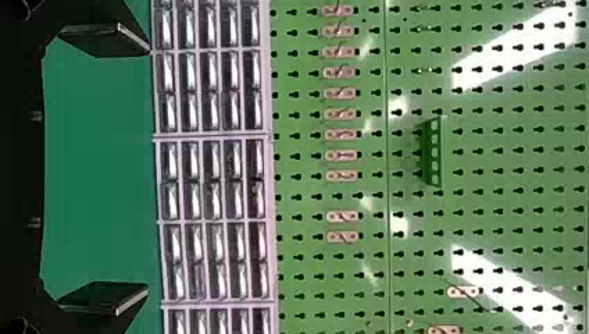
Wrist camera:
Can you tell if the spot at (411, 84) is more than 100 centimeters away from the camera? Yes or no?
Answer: No.
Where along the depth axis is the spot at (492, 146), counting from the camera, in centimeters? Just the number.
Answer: 73
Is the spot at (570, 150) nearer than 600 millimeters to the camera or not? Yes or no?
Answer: No.
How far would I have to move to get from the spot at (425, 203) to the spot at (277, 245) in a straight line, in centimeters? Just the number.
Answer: 38
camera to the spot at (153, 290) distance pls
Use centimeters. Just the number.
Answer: 57
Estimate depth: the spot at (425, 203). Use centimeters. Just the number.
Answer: 73
